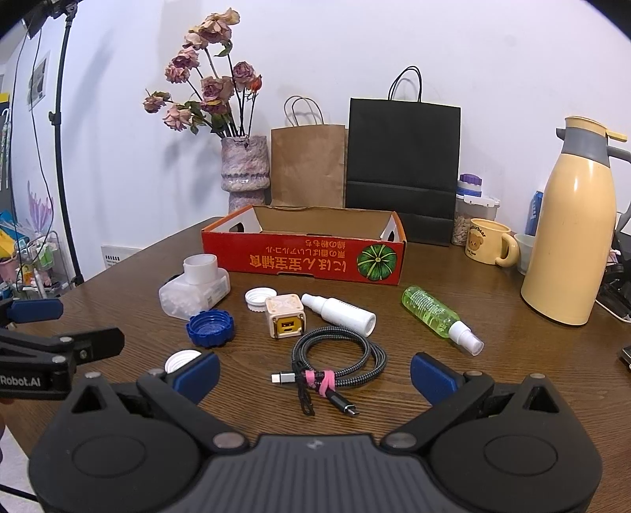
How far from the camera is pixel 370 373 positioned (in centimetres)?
24.7

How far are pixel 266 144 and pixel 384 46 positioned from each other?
0.423 metres

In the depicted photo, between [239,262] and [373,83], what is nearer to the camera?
[239,262]

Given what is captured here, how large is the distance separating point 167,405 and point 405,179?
2.118ft

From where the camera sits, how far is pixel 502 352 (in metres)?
0.289

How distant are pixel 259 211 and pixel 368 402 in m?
0.536

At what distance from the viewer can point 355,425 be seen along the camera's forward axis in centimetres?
21.4

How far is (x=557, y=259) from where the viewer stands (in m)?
0.319

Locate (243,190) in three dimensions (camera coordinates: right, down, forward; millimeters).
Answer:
(-190, -244, 713)

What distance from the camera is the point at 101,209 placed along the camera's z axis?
1058 millimetres

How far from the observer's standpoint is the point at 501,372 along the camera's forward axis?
0.849ft

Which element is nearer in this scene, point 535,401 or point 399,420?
point 535,401

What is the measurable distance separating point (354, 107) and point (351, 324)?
512 mm

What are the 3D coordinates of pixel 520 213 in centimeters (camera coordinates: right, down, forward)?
(55.6, -19.5, 64.4)

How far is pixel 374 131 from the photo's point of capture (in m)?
0.581

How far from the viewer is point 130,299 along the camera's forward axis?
39.1cm

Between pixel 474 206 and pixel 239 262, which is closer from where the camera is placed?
pixel 239 262

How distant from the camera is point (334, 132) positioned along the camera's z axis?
2.151 feet

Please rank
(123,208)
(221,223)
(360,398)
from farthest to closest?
(123,208) > (221,223) > (360,398)

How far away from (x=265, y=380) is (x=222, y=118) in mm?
651

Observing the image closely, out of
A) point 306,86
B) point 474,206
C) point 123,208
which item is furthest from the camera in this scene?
point 123,208

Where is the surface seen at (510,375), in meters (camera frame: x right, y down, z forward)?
(0.206, 0.097, 0.253)

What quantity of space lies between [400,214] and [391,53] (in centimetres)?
44.1
